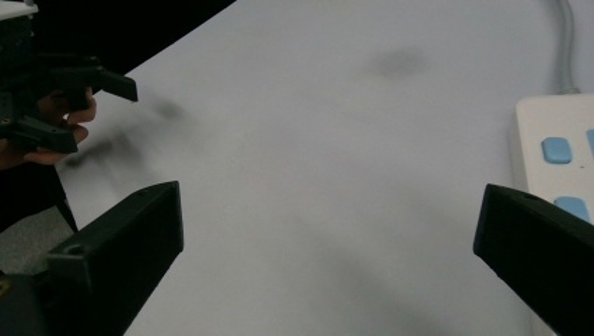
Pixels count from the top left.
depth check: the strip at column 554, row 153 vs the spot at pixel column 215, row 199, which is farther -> It would be the spot at pixel column 215, row 199.
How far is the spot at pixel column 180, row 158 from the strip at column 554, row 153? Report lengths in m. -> Somewhere around 0.315 m.
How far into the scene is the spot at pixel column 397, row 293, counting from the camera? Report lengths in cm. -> Approximately 18.0 cm.
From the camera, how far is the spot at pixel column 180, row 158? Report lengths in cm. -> It's 33.0 cm away.
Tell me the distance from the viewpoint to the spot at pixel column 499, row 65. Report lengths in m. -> It's 0.268 m away.
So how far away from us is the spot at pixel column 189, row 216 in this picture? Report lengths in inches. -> It's 10.7 in away.
